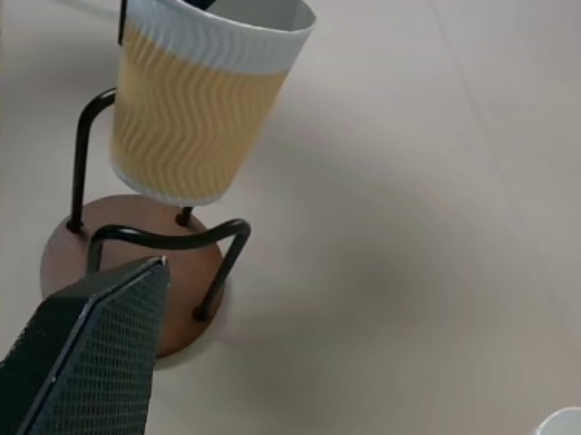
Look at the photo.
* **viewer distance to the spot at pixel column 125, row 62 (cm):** 25
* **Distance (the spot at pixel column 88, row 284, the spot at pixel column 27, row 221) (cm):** 30
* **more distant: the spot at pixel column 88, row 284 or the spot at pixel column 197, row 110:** spot at pixel column 197, row 110
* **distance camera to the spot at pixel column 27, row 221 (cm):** 36
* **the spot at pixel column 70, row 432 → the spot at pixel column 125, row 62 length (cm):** 21
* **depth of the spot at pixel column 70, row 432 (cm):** 7
